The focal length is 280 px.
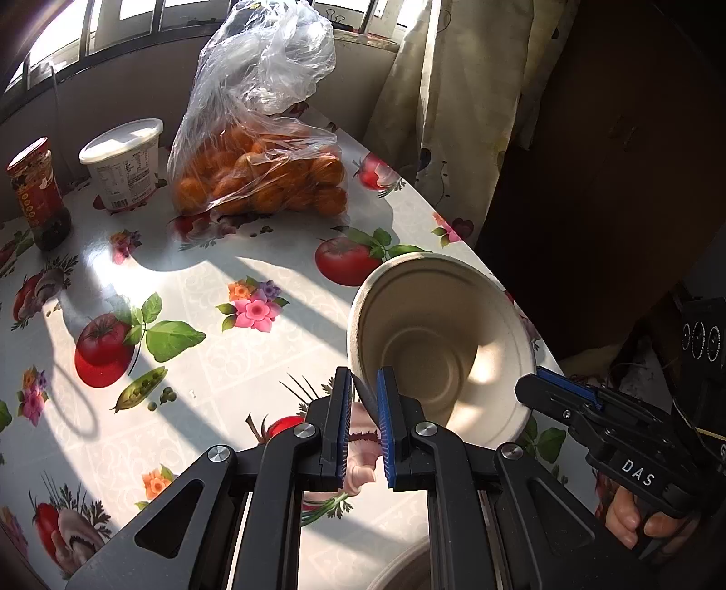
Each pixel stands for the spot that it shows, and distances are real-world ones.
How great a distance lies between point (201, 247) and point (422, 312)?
8.36 inches

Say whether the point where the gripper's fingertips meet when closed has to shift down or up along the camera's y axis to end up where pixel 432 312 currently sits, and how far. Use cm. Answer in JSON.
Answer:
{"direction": "up", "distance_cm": 2.9}

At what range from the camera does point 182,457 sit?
134 millimetres

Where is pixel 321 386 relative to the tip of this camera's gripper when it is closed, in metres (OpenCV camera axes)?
(-0.028, 0.024, 0.062)

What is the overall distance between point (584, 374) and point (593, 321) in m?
0.174

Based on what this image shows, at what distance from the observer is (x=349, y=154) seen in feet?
1.195

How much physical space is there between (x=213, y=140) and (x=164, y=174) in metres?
0.150

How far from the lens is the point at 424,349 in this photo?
0.189 m

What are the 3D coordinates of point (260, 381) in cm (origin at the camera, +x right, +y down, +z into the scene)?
(-7.1, 5.4, 18.3)

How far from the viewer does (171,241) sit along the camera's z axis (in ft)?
0.755

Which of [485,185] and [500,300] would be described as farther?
[485,185]

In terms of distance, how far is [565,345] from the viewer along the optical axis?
0.780 m

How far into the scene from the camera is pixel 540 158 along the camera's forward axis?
0.641m

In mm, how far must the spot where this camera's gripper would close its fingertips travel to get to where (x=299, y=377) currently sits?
78

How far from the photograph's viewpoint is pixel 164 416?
0.145 meters

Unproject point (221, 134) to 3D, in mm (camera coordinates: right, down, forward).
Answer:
(-144, -175, 221)

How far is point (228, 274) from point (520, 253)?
35.17 inches

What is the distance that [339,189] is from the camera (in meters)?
0.287

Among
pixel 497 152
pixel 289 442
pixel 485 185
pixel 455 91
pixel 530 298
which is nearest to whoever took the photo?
pixel 289 442

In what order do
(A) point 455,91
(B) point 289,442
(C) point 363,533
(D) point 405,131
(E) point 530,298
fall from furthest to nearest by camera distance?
(E) point 530,298
(D) point 405,131
(A) point 455,91
(C) point 363,533
(B) point 289,442

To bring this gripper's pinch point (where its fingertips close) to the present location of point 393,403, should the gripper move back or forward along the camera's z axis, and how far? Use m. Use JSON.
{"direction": "back", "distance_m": 0.038}

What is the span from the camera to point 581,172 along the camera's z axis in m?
0.558

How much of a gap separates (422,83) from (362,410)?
1.809 feet

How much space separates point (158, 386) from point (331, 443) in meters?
0.159

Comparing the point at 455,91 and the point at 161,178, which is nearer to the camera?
the point at 161,178

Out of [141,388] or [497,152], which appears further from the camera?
[497,152]

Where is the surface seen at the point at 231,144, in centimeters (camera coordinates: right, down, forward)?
(-13.6, -16.8, 23.4)
